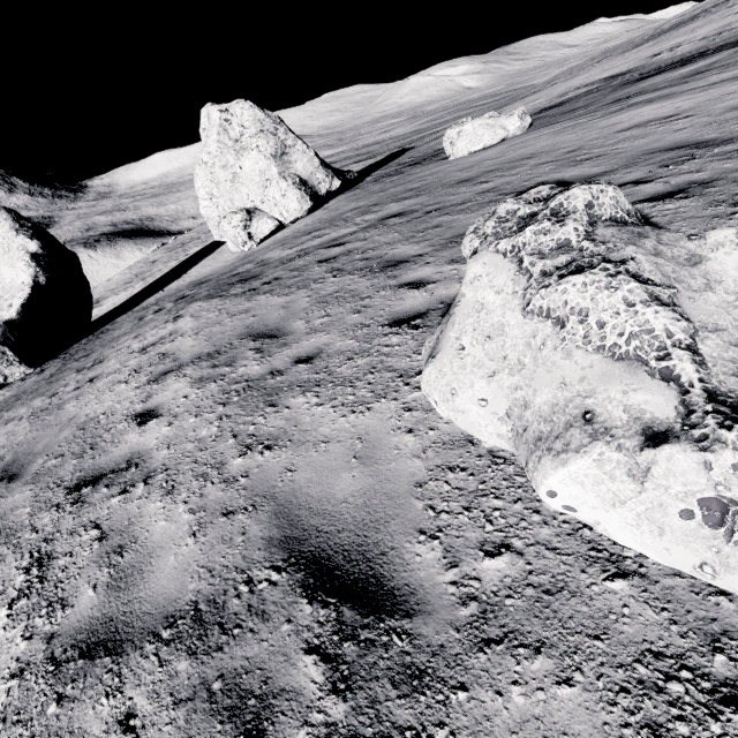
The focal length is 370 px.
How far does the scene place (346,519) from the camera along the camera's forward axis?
259 cm

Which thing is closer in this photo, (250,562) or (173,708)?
(173,708)

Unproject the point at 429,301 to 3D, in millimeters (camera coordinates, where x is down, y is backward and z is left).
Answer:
(-883, -4828, -792)

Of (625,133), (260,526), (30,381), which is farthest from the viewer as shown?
(30,381)

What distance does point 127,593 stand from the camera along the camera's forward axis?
2.66 metres

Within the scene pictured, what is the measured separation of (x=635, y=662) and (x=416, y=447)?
5.44ft

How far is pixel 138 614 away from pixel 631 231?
4237 mm

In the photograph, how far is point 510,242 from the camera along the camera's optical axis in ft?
9.09

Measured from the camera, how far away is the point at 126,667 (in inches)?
88.0

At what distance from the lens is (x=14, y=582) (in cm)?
319

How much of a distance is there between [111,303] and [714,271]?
32966mm

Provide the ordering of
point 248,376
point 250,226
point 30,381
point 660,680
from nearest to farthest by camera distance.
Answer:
point 660,680
point 248,376
point 30,381
point 250,226

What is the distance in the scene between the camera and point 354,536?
8.07ft

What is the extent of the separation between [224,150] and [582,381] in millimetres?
18686

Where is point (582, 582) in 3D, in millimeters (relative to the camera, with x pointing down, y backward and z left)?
(1083, -1868, -1083)

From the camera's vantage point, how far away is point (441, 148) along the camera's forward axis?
20719 millimetres

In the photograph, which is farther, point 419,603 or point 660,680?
point 419,603

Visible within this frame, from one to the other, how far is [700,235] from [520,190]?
617cm

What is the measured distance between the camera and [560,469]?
1892mm

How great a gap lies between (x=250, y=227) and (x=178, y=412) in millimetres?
14047

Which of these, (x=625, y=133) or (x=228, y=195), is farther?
(x=228, y=195)

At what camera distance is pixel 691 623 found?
5.34 feet

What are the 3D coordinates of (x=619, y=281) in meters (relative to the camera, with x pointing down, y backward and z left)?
(-0.48, -2.02, -1.37)
